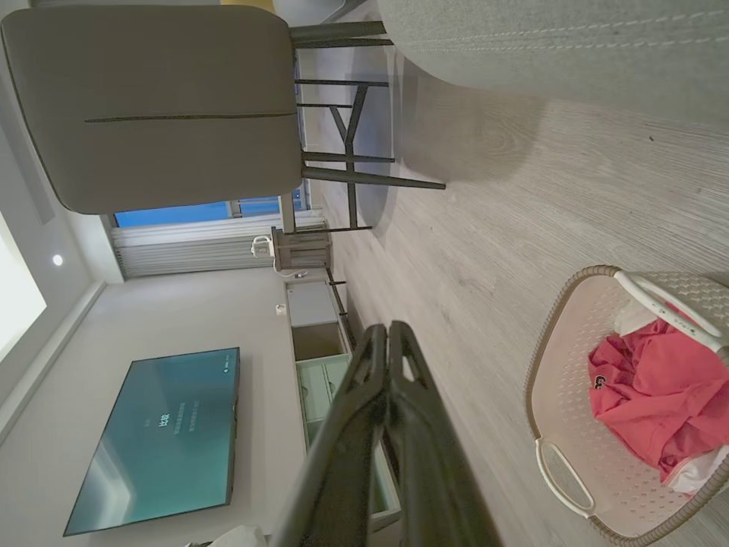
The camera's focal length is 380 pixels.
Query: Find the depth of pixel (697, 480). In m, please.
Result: 0.37
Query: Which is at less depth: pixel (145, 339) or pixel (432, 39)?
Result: pixel (432, 39)
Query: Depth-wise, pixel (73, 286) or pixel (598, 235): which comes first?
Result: pixel (598, 235)
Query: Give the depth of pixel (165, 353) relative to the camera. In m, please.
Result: 2.84
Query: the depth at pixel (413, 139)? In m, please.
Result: 1.27
